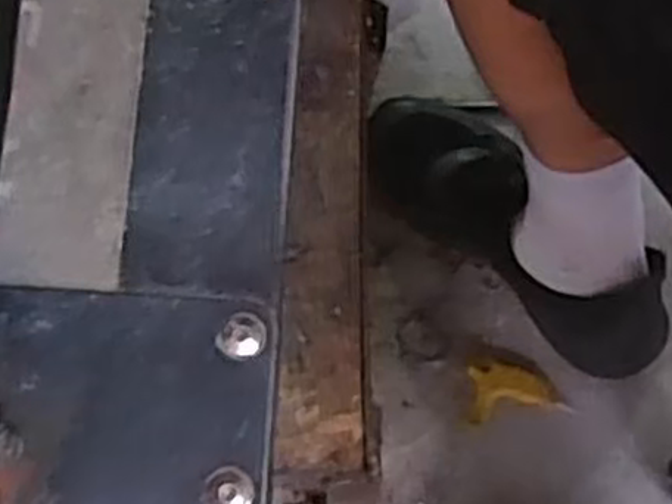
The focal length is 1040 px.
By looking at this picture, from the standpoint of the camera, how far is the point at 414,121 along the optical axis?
2.770 feet

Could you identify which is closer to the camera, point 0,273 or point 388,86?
point 0,273

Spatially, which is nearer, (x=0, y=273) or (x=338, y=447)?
(x=0, y=273)

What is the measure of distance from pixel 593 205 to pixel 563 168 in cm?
3.7

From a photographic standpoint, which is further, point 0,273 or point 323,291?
point 323,291

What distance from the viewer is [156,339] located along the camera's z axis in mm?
337

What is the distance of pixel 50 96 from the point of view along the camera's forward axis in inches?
14.54

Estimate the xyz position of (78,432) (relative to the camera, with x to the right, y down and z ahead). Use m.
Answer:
(-0.080, 0.056, 0.325)

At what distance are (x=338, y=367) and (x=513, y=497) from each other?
388 mm

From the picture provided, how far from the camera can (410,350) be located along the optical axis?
0.821 m

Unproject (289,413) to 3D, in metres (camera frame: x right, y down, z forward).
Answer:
(-0.019, 0.066, 0.428)

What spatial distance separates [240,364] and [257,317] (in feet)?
0.054

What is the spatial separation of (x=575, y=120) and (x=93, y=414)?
1.214ft

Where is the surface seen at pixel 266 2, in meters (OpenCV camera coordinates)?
(-0.026, -0.093, 0.385)

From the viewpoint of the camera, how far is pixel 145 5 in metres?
0.383

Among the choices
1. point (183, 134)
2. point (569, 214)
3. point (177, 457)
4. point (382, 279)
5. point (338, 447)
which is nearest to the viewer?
point (177, 457)

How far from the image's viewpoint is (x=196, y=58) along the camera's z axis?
376mm

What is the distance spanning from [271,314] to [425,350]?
1.595ft

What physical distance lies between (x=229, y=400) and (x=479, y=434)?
1.600ft

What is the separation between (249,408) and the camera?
0.331m

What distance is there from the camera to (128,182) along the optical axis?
14.12 inches

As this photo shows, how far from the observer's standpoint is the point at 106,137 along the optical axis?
36.3 cm

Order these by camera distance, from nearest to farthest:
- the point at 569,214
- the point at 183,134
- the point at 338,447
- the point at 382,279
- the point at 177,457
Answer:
the point at 177,457
the point at 183,134
the point at 338,447
the point at 569,214
the point at 382,279
